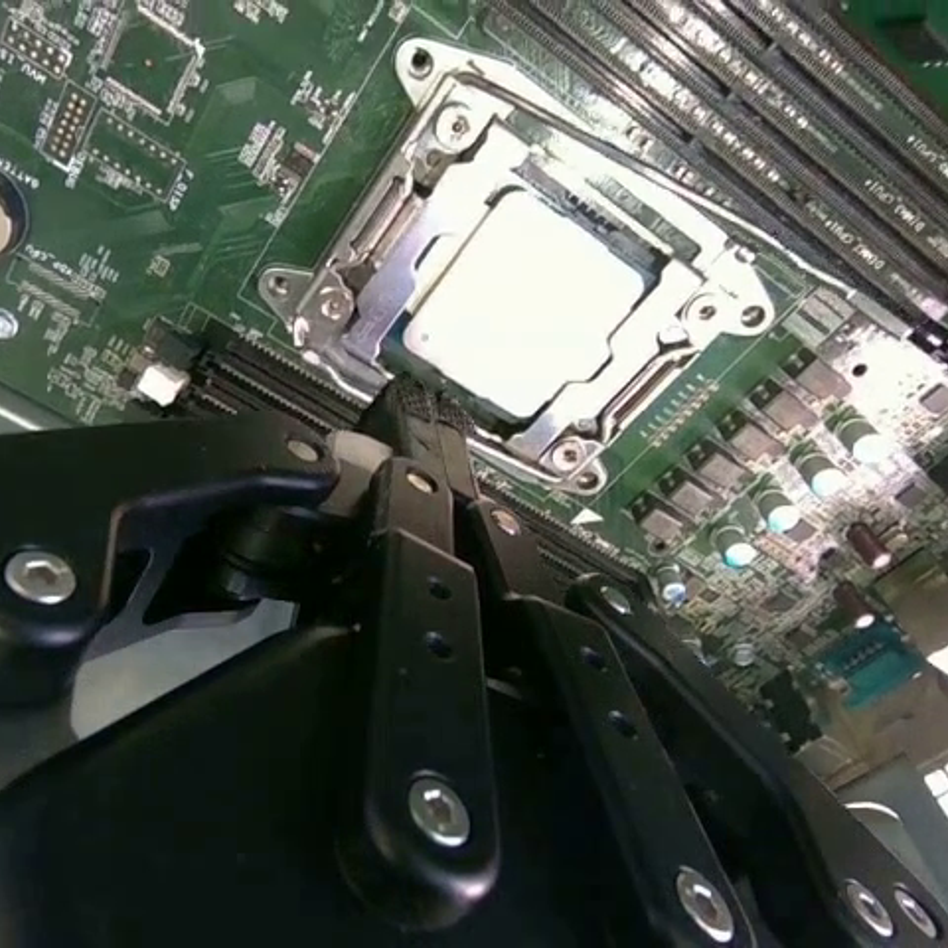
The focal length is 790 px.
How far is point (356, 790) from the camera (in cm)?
6.3
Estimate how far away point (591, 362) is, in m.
0.181
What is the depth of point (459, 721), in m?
0.073
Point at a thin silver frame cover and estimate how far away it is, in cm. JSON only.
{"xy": [603, 403], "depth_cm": 18.7}
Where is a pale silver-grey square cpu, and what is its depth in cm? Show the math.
Location: (532, 299)
Opposite edges: (464, 385), (582, 228)
Size in pixels = sqrt((582 - 464)**2 + (385 - 228)**2) = 196 px
Real size ~ 4.3 cm
Distance = focal length * real size / size in pixels = 790 * 4.3 / 196 = 17.3 cm
